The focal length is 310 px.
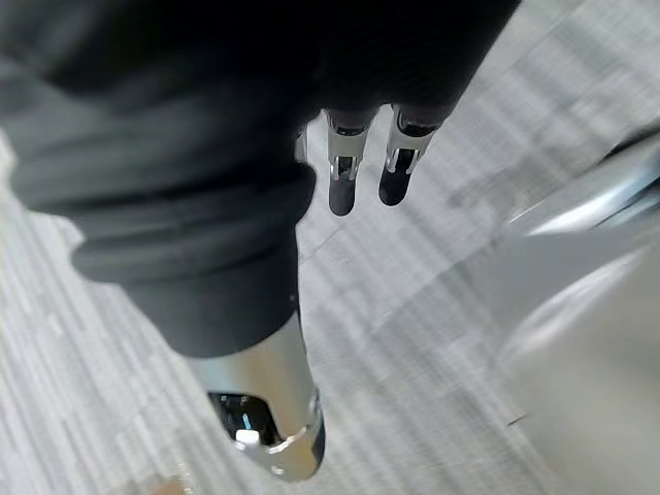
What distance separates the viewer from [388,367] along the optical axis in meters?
0.542

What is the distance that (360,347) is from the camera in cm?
56.3

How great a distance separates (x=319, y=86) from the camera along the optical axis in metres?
0.052

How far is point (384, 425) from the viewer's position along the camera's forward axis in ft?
1.782

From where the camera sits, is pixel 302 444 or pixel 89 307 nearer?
pixel 302 444

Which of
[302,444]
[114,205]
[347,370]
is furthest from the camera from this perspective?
[347,370]

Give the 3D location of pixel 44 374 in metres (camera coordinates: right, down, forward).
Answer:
(-0.901, 0.378, 1.015)

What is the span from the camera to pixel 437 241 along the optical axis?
1.673ft

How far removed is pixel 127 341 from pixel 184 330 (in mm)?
941

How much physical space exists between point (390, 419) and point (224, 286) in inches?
22.35

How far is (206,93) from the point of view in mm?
43

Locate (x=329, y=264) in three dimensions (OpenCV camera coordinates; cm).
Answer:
(1.8, 0.9, 59.0)

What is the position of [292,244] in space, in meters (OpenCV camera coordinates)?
(-0.006, -0.003, 0.068)

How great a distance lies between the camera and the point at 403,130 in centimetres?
10.6

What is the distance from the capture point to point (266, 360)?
73 mm

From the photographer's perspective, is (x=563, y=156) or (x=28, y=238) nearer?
(x=563, y=156)

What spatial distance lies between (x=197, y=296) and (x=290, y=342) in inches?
1.02

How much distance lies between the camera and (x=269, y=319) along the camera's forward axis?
0.227ft

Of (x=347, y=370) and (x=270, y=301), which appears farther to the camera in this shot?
(x=347, y=370)

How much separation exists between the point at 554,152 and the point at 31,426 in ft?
5.359

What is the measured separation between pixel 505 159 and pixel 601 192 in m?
0.127

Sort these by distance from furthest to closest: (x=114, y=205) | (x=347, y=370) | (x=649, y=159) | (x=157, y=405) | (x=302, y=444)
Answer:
(x=157, y=405) > (x=347, y=370) > (x=649, y=159) > (x=302, y=444) > (x=114, y=205)
